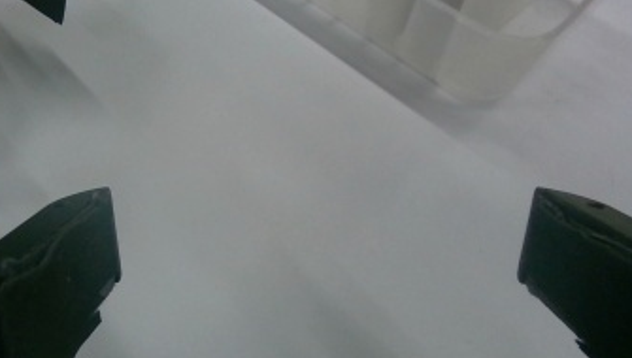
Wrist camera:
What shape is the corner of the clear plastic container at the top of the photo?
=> The corner of the container is rounded.
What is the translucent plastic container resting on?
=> It is resting on a plain white surface.
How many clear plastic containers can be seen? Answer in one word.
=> One
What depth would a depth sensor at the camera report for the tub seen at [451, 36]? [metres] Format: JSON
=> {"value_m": 0.196}
